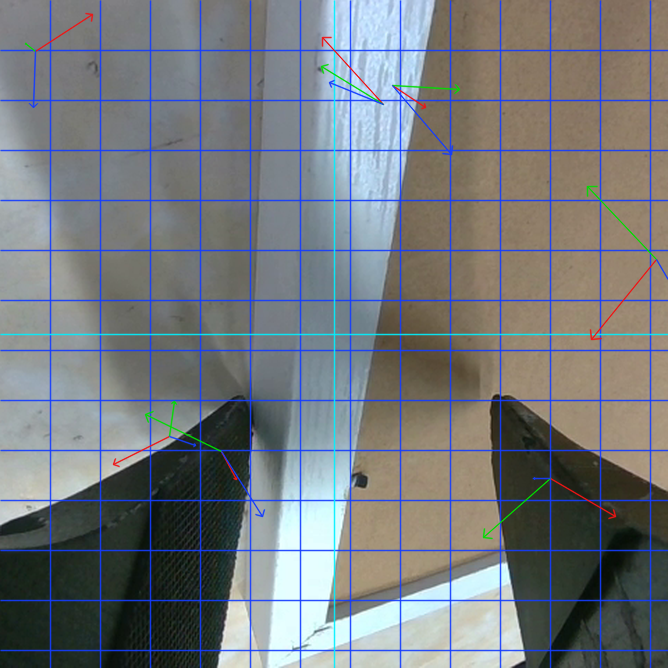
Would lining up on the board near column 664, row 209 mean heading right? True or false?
true

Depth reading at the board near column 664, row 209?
15.2 centimeters

